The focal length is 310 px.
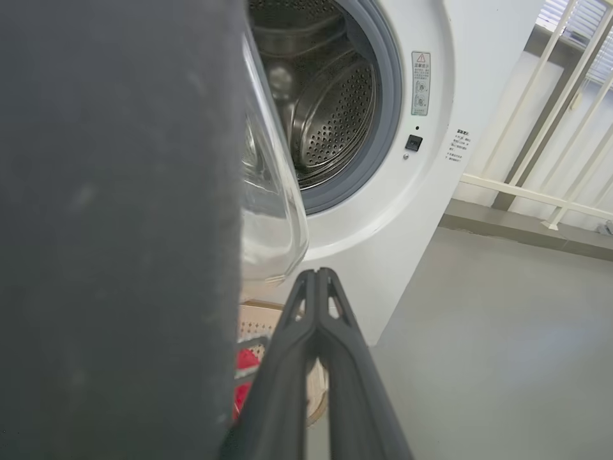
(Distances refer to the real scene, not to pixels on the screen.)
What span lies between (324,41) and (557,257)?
1.422 meters

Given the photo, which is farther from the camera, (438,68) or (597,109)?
(597,109)

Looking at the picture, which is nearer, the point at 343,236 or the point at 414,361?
the point at 343,236

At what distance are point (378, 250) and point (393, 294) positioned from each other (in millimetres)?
115

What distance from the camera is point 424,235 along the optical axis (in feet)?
1.734

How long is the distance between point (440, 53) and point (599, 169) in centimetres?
145.8

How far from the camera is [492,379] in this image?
69.9 cm

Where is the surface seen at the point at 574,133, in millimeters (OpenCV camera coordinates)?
(1109, -398, 1215)

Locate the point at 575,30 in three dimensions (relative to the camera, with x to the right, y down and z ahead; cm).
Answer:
(95.7, -71.0, 101.5)

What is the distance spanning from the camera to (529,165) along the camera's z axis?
1345mm

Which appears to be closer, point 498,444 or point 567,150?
point 498,444

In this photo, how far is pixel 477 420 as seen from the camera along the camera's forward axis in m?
0.604

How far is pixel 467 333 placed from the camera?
0.805 metres

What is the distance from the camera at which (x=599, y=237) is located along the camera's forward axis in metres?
1.488

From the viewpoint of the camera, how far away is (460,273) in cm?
106.0

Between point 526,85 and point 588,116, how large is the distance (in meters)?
0.293

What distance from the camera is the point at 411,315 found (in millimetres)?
821
